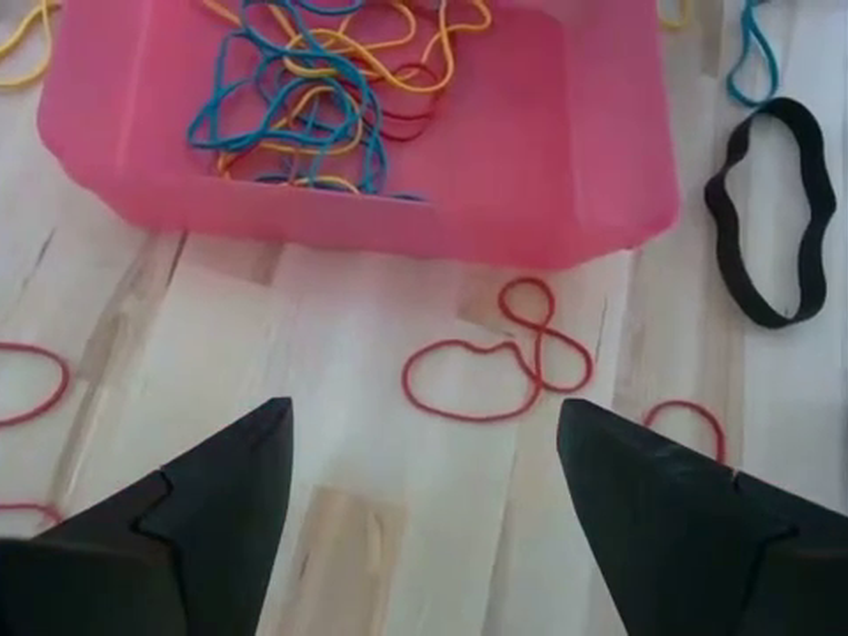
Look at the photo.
hand move to the pink bin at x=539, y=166: Right: 7.8 cm, then up: 2.9 cm, then forward: 22.6 cm.
Wrist camera up/down from the tool axis toward the black strip at x=783, y=108: Up.
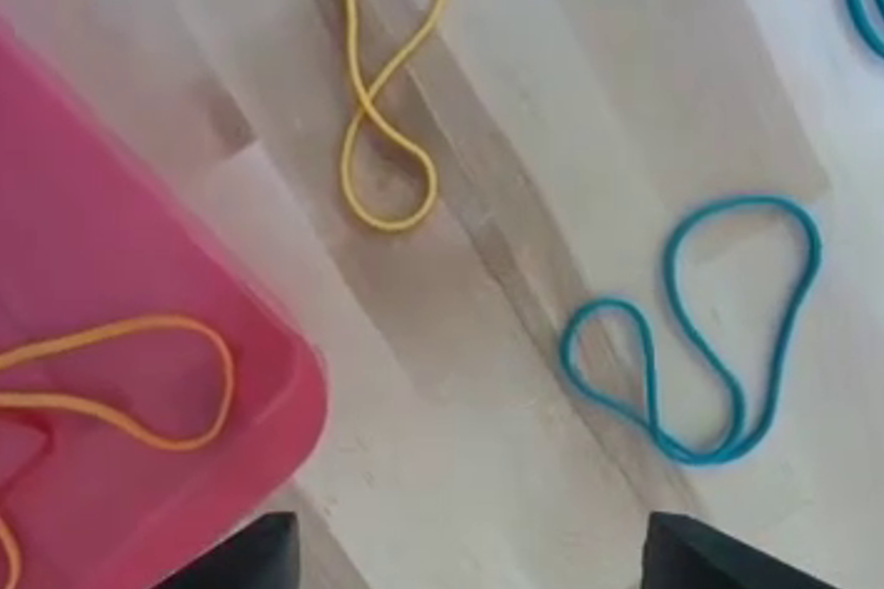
hand move to the pink bin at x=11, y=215: Left: 12.1 cm, then up: 2.9 cm, then forward: 13.3 cm.
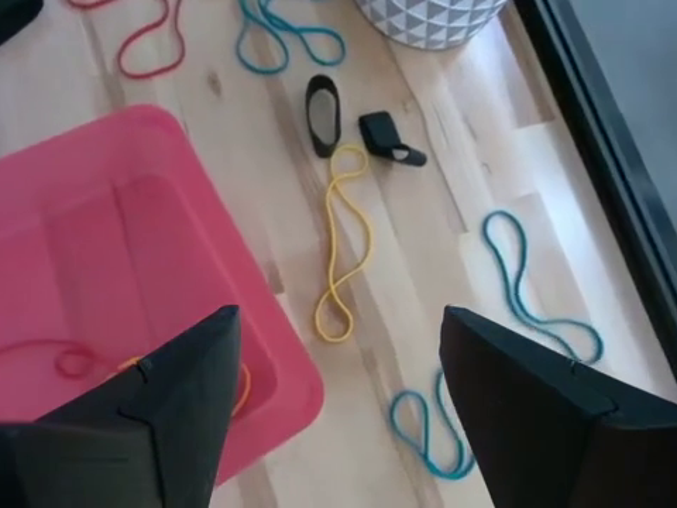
hand move to the white plant pot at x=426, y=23: Right: 7.7 cm, then up: 9.6 cm, then forward: 27.6 cm.
